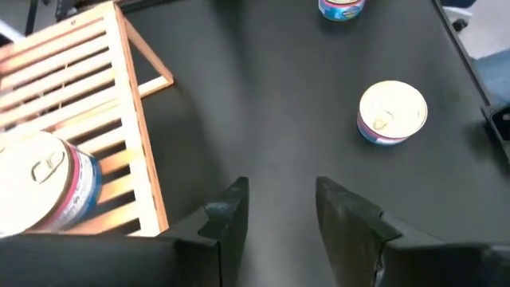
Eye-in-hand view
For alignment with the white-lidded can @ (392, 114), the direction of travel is right.
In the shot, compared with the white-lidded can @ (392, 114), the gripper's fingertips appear lower.
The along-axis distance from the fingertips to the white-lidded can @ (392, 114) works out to 24.3 cm.
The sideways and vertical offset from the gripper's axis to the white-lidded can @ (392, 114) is 17.1 cm right and 2.3 cm down.
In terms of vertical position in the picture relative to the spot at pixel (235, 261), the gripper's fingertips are further up.
